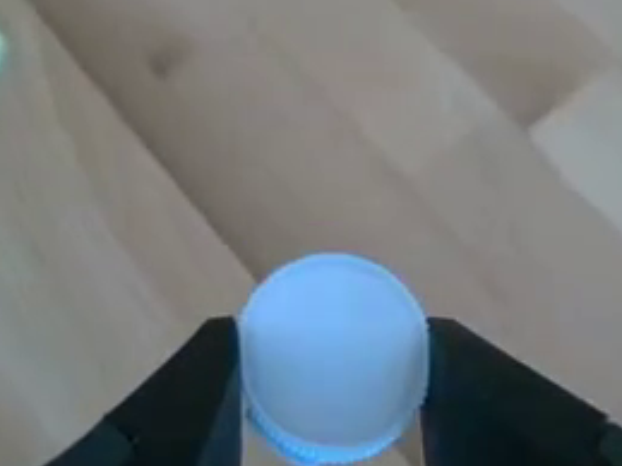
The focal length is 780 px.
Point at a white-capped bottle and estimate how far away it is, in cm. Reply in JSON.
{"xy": [332, 356], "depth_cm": 9.9}
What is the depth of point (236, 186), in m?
0.309
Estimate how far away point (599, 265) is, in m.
0.284
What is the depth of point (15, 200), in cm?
27.0
